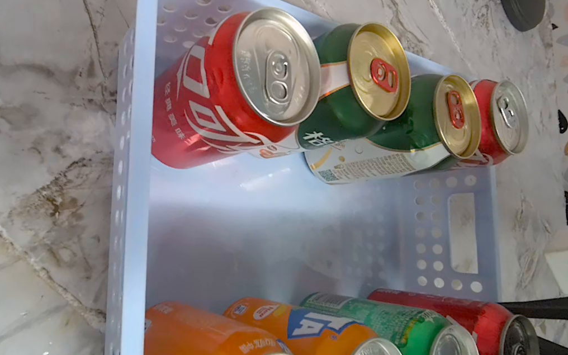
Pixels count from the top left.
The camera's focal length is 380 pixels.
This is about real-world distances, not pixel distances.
* **the spot at (254,41) → the spot at (0,20) length:** 0.16 m
* **more distant: the spot at (422,248) or the spot at (0,20):** The spot at (422,248)
* **the spot at (427,264) z distance from camera:** 0.41 m
* **distance camera to the spot at (381,343):** 0.21 m
* **the spot at (239,45) depth estimate:** 0.17 m
* **the spot at (419,91) depth value:** 0.27 m
* **the spot at (254,41) camera range:** 0.18 m
